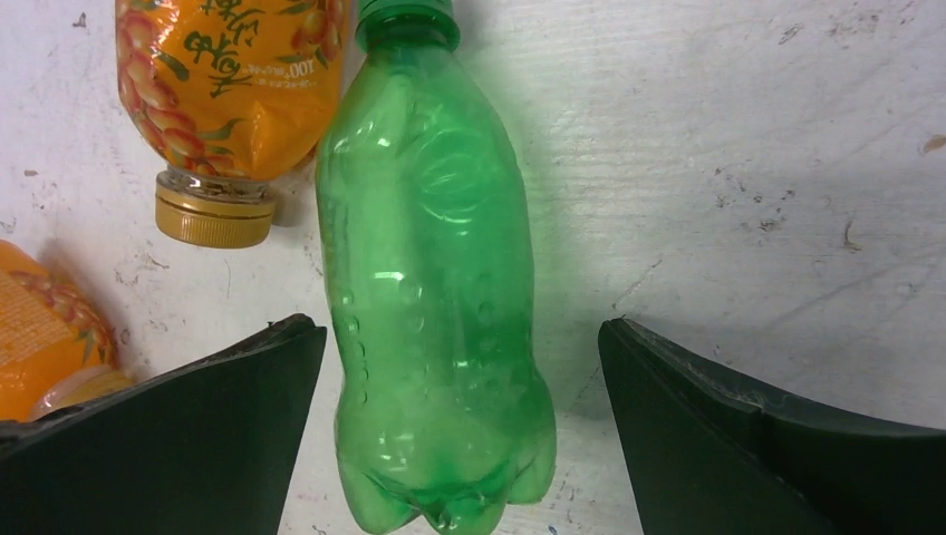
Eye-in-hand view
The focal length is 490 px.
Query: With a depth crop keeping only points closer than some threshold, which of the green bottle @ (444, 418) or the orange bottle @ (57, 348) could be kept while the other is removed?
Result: the green bottle
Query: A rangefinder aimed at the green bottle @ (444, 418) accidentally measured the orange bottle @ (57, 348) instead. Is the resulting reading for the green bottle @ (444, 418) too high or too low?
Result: too high
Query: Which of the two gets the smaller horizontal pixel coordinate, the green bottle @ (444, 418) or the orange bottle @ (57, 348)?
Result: the orange bottle
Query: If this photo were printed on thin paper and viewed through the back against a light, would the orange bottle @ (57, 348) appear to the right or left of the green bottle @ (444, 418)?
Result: right
